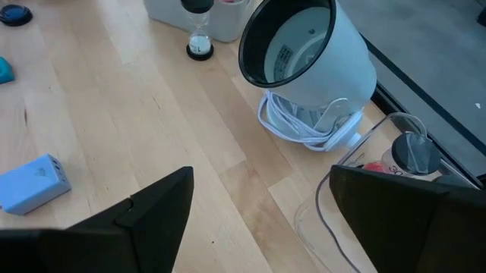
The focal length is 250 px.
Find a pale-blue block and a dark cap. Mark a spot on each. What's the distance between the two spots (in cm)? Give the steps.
Pale-blue block: pixel (33, 184), depth ≈ 27.1 cm
Dark cap: pixel (415, 154), depth ≈ 25.0 cm
Offset in the image plane ≈ 40.9 cm
Depth offset = 27.1 − 25.0 = 2.1 cm
Total distance = √(offset in the image plane² + depth offset²) = √(40.9² + 2.1²) = 41.0 cm
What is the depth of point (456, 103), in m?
1.614
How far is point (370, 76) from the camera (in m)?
0.281
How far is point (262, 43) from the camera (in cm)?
28.9
